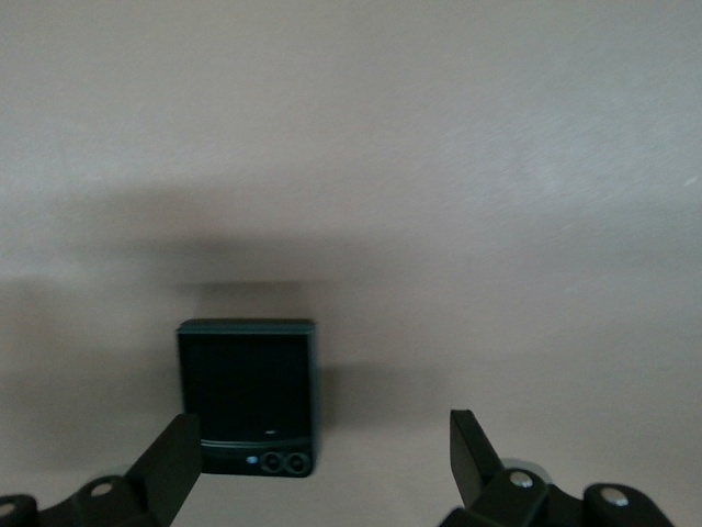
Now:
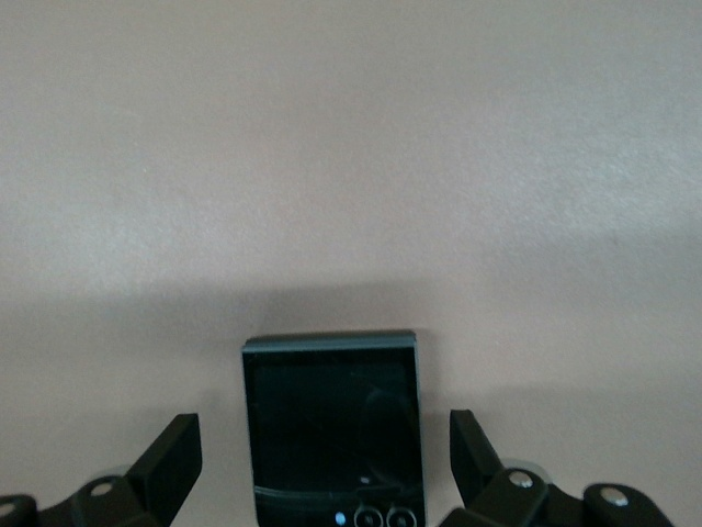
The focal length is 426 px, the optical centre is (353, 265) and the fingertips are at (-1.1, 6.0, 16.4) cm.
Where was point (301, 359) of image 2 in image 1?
[224, 340]
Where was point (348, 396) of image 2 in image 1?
[261, 368]
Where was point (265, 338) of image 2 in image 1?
[197, 322]
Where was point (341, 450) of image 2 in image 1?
[253, 410]
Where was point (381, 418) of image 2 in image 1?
[284, 387]
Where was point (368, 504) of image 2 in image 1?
[272, 450]
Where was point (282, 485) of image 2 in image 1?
[208, 436]
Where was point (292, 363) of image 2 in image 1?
[217, 343]
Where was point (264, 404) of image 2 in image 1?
[195, 373]
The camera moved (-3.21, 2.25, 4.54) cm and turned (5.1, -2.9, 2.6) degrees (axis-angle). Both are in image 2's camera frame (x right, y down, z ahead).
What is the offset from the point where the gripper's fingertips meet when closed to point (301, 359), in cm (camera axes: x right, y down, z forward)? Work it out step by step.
In image 1: (224, 340)
Lens distortion: small
With the camera's turn undone = (224, 340) rotated by (-5.1, 2.9, -2.6) degrees = (249, 384)
Shift in x = 249 - 301 = -52 px
Pixels from centre = 249 - 353 = -104 px
Depth = (focal length · move right - pixels from centre · move ahead) / shift = (426 · (-3.21) - (-104) · 4.54) / (-52) = (-1367.46 - (-472.16)) / (-52) = -895.3 / (-52) = 17.2 cm
Right of the camera = (x - centre x) · depth / focal length = (301 - 353) · 17.2 / 426 = -2.1 cm
Down from the camera = (y - centre y) · depth / focal length = (359 - 265) · 17.2 / 426 = 3.8 cm
Offset = (right, down, depth) - fingertips = (-2.1, 3.8, 17.2) - (-1.1, 6.0, 16.4) = (-1.0, -2.2, 0.8) cm
Between the fingers? no
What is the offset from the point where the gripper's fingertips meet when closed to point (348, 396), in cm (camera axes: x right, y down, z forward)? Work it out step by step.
In image 1: (261, 368)
Lens distortion: small
With the camera's turn undone = (261, 368) rotated by (-5.1, 2.9, -2.6) degrees = (287, 412)
Shift in x = 287 - 348 = -61 px
Pixels from centre = 287 - 353 = -66 px
Depth = (focal length · move right - pixels from centre · move ahead) / shift = (426 · (-3.21) - (-66) · 4.54) / (-61) = (-1367.46 - (-299.64)) / (-61) = -1067.82 / (-61) = 17.5 cm
Right of the camera = (x - centre x) · depth / focal length = (348 - 353) · 17.5 / 426 = -0.2 cm
Down from the camera = (y - centre y) · depth / focal length = (396 - 265) · 17.5 / 426 = 5.4 cm
Offset = (right, down, depth) - fingertips = (-0.2, 5.4, 17.5) - (-1.1, 6.0, 16.4) = (0.9, -0.6, 1.1) cm
Between the fingers? maybe
